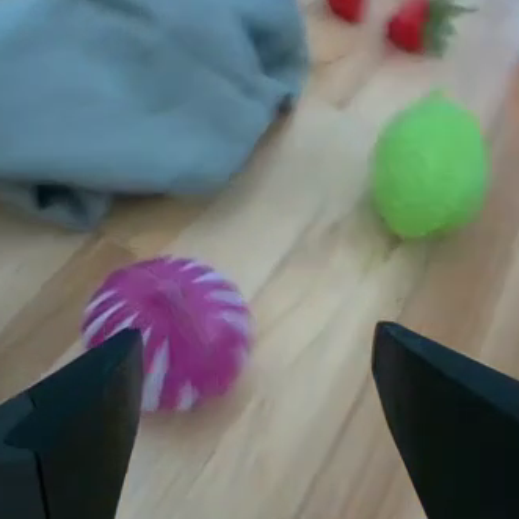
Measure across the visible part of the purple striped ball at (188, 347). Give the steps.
Physical span: about 5.3 cm
Edges: (118, 270), (227, 391)
Span in pixels = sqrt((227 - 118)^2 + (391 - 270)^2) = 163 px
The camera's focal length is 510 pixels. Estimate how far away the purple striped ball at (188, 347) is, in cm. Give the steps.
Depth = focal length * physical span / span in pixels = 510 * 5.3 / 163 = 16.6 cm
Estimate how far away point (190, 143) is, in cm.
21.6
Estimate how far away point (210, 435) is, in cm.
17.3
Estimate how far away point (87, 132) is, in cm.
20.2
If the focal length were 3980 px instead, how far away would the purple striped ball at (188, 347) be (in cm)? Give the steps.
Depth = focal length * physical span / span in pixels = 3980 * 5.3 / 163 = 129.4 cm
